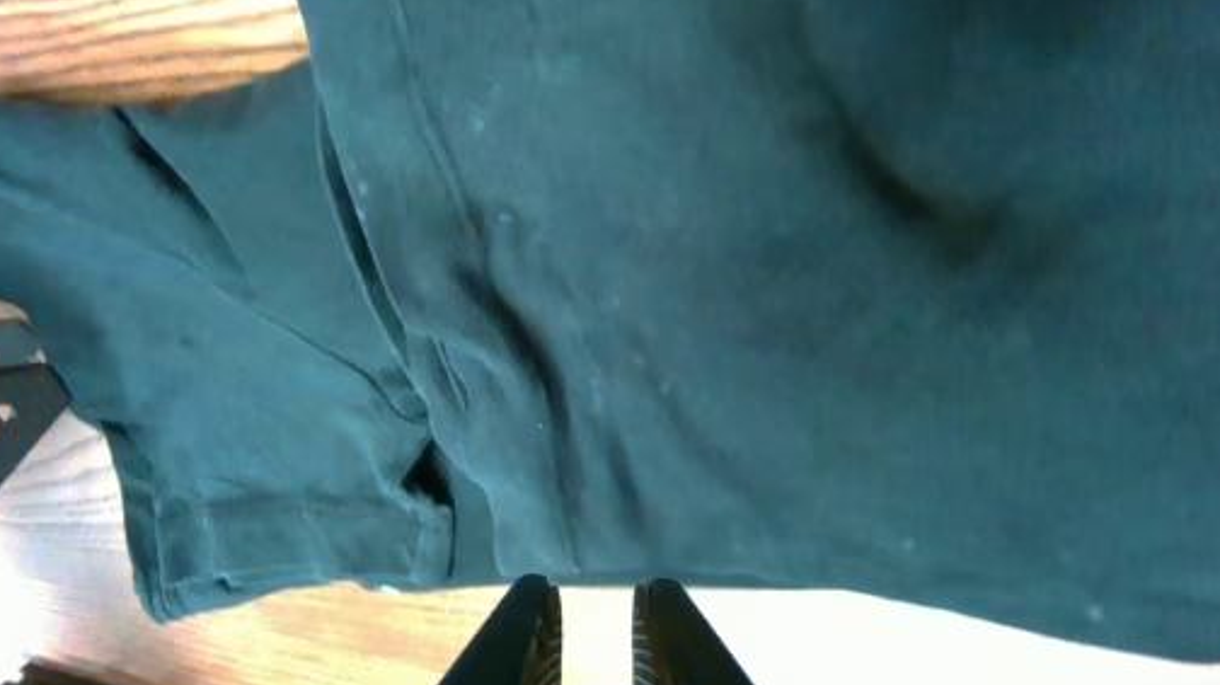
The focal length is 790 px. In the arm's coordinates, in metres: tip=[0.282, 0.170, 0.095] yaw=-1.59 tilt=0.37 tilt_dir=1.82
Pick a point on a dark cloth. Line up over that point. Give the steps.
Dark cloth: pixel (741, 257)
Where the gripper would land: (734, 313)
Gap right in the image ≈ 0.001 m
Gap up in the image ≈ 0.012 m
Image right, in the arm's axes = (cos(yaw), sin(yaw)) = (cos(-1.59), sin(-1.59)) = (-0.019, -1.000)
Image up, in the arm's axes = (-sin(yaw), cos(yaw)) = (1.000, -0.019)
Move = gap right × image right + gap up × image up = 0.001 × (-0.019, -1.000) + 0.012 × (1.000, -0.019) = (0.012, -0.001) m
Goal = tip + move = (0.282, 0.170) + (0.012, -0.001) = (0.294, 0.169) m
Length of the move = √(0.012² + (-0.001)²) = 0.012 m
Lined up before the move (within 0.02 m)? 0.012 < 0.02, so yes
